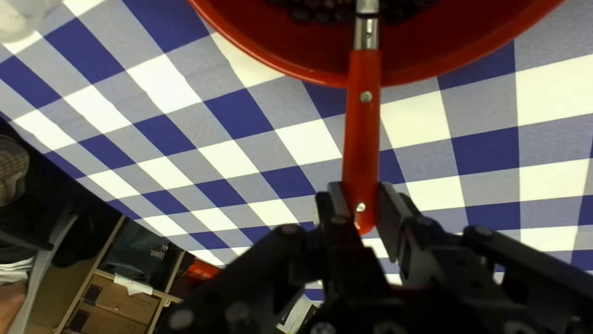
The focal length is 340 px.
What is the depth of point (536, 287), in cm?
10.3
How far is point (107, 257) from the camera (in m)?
1.552
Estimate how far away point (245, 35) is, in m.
0.165
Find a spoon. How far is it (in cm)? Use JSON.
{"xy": [362, 121], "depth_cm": 15.4}
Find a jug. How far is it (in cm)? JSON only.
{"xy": [18, 18], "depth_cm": 23.9}
